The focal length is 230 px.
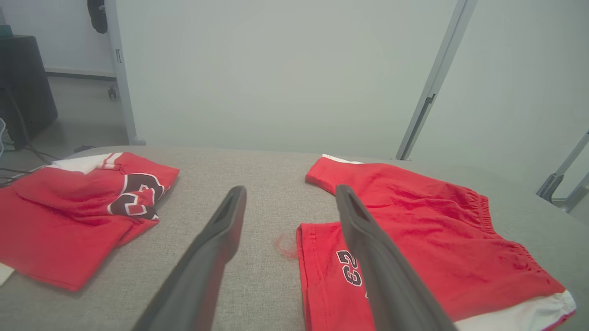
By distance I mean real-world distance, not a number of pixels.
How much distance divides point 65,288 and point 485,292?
40.0 cm

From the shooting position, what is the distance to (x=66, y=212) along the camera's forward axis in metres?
0.238

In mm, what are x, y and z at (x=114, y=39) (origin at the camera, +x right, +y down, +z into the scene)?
(-483, -330, 593)

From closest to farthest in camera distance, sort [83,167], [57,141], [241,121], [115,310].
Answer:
[115,310], [83,167], [241,121], [57,141]

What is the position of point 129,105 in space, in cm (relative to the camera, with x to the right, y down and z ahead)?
(-50.7, -17.3, 69.2)

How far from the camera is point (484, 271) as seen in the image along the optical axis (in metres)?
0.258

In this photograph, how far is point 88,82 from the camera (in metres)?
1.999

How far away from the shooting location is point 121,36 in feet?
1.952

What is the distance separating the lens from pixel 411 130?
888 mm

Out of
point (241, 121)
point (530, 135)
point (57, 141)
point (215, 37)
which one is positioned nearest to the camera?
point (215, 37)

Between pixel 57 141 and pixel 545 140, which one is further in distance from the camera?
pixel 57 141

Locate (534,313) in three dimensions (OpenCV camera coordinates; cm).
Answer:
(25.6, 16.1, 22.3)

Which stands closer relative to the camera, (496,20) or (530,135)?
(496,20)

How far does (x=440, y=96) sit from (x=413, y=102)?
11.1 cm

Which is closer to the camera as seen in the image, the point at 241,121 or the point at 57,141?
the point at 241,121

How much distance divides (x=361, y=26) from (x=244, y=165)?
0.574m

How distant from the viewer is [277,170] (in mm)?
416

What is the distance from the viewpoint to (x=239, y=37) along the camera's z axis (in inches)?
25.33

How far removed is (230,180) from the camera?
363 mm

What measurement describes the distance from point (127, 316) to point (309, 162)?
35.2 cm

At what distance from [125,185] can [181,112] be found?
528mm

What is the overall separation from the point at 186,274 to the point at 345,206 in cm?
5.9

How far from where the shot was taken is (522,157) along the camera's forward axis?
1.050m
